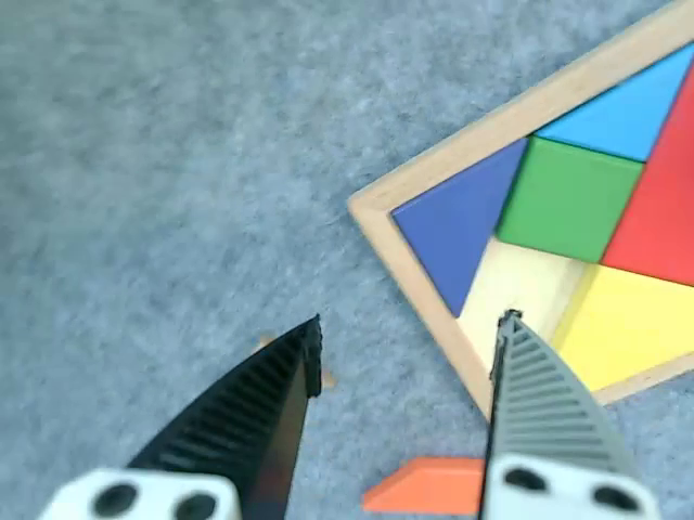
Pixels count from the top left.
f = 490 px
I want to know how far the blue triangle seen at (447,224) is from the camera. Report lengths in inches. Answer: Around 6 inches
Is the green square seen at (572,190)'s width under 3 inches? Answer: Yep
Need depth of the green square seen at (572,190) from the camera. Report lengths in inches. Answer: Around 6 inches
